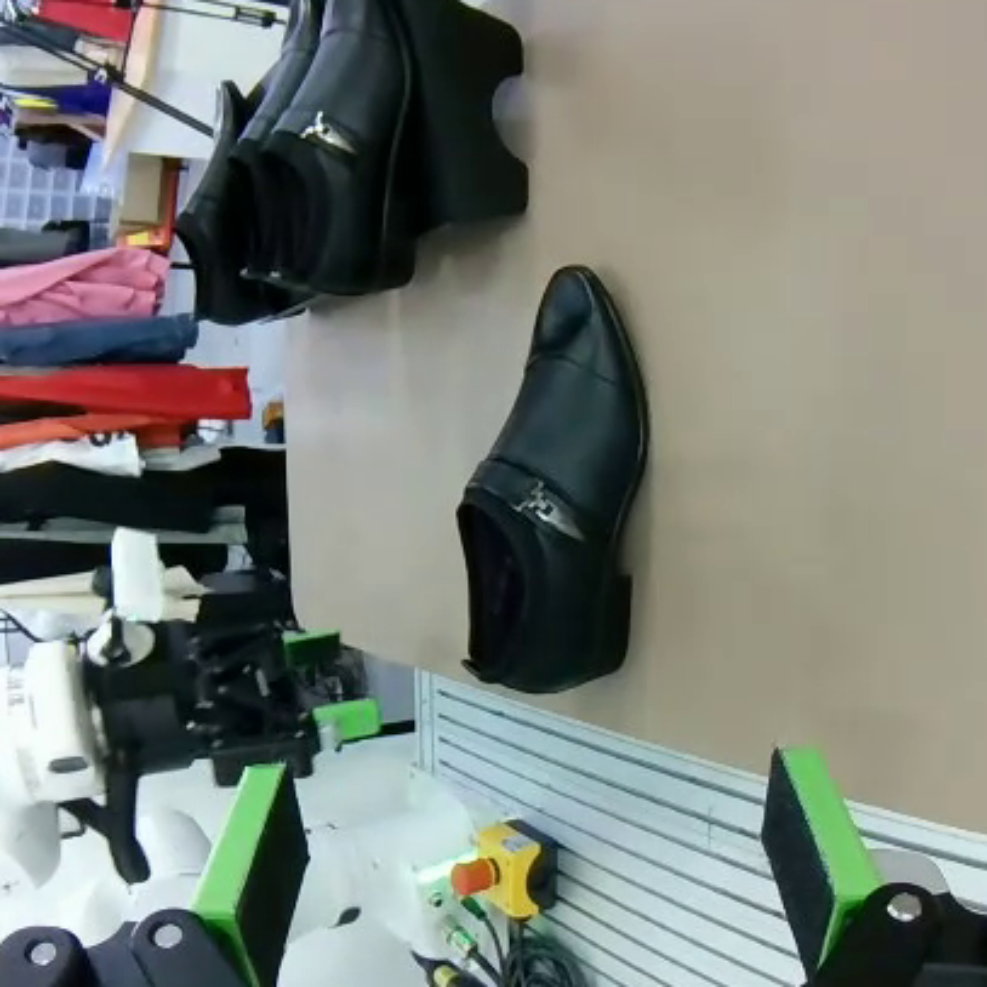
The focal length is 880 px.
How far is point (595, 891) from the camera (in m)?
0.824
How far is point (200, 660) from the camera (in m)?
0.494
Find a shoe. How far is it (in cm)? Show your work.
Pixel: (544, 512)
Endpoints: (530, 692), (574, 268)
Size in pixels = sqrt((574 - 530)**2 + (692 - 268)**2) = 426 px
Actual size ~ 27.4 cm
Distance from the camera = focal length * actual size / size in pixels = 880 * 27.4 / 426 = 56.6 cm
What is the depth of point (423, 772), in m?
1.115
